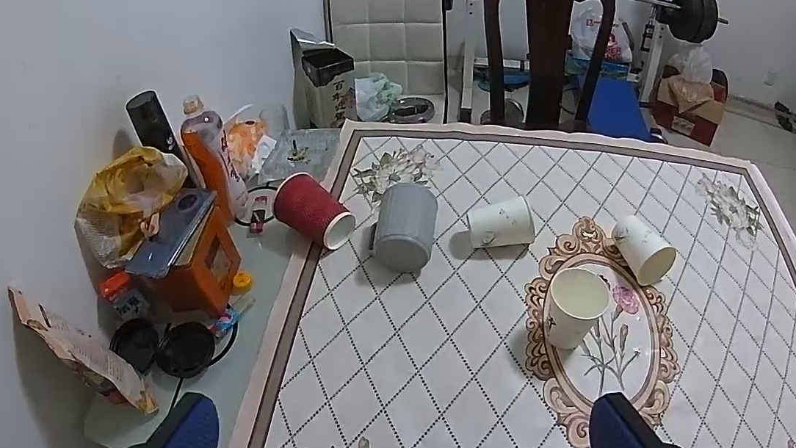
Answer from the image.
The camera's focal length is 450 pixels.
In a copy of this image mirrored left-to-right, is the grey cup @ (404, 233) to the left or right of the white paper cup @ (579, 297)?
=> right
Suppose the grey cup @ (404, 233) gets towed away from the white paper cup @ (579, 297). Which side of the grey cup @ (404, 233) is at the back, right or left?
=> right
